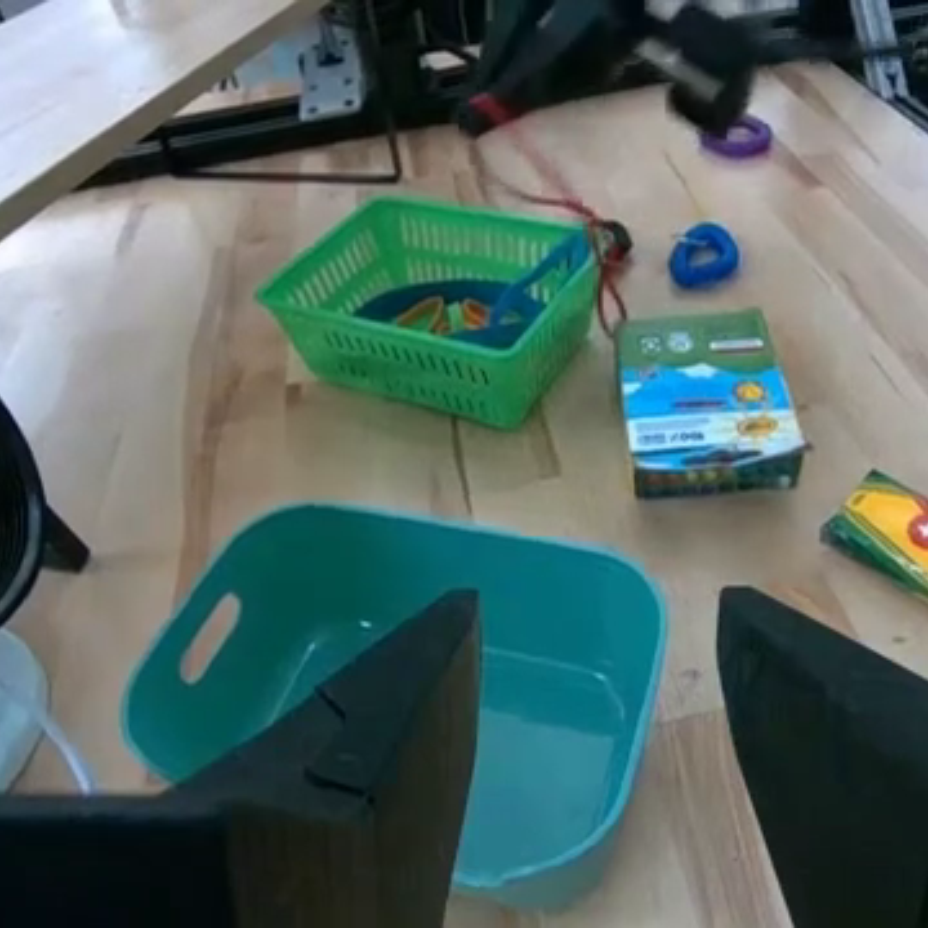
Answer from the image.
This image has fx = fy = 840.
finger-to-crayon box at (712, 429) gap = 253 millimeters.
the teal bin at (328, 568) horizontal offset from tool tip = Left: 84 millimeters.
distance camera to the teal bin at (328, 568) = 307 millimeters.
